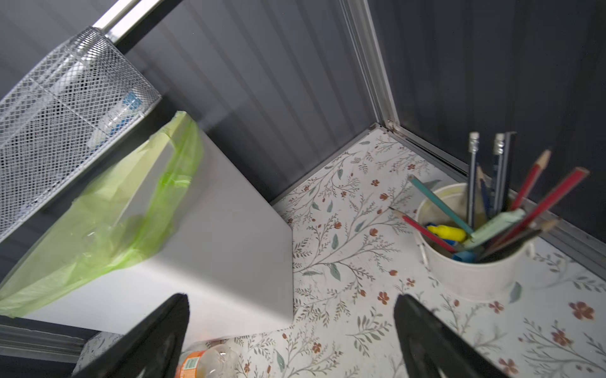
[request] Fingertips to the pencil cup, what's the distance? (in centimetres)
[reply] 24.3 cm
